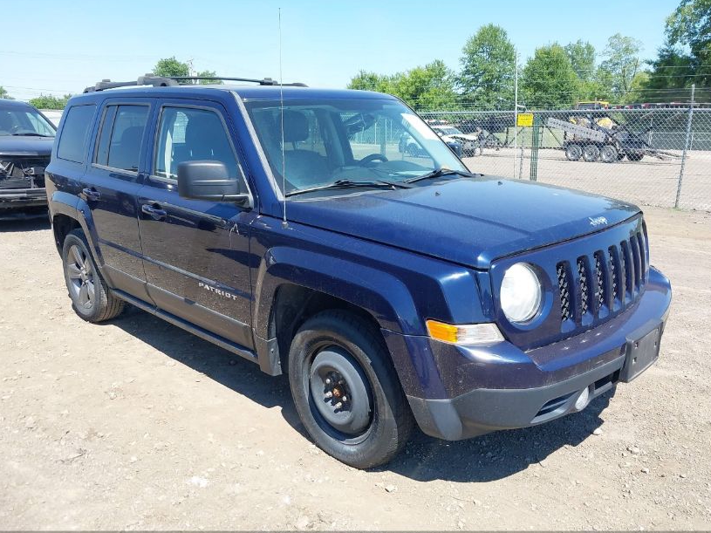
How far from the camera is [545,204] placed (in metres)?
3.32

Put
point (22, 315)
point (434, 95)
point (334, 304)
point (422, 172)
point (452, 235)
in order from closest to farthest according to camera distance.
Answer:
point (452, 235) → point (334, 304) → point (422, 172) → point (22, 315) → point (434, 95)

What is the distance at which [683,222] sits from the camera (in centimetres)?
1033

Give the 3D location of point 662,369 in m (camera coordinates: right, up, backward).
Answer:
(2.20, -0.74, -4.41)

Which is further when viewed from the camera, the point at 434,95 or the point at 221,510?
the point at 434,95

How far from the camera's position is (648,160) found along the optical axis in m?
28.4

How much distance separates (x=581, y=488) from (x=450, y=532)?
0.78m

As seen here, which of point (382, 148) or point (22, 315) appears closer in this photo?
point (382, 148)

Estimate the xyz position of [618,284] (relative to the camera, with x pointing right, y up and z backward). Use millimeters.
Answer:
(1376, -96, -3218)

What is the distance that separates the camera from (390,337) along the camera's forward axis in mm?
2780

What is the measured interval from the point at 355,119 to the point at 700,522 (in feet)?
9.99

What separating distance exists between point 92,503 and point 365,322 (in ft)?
5.31

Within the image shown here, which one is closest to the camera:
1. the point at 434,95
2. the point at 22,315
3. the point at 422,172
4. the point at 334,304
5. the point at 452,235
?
the point at 452,235

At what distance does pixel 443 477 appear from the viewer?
10.6 ft

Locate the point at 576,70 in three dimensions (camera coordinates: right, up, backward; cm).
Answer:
(2715, 2415, -7592)

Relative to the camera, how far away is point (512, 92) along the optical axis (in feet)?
182

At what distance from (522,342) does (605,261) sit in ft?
2.44

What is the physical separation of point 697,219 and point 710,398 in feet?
25.2

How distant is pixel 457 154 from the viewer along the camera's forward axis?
17.2 feet

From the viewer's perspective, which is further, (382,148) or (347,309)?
(382,148)

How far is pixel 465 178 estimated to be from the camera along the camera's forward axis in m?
4.12

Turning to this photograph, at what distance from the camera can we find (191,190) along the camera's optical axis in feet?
10.9

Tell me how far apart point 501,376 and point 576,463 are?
3.62ft
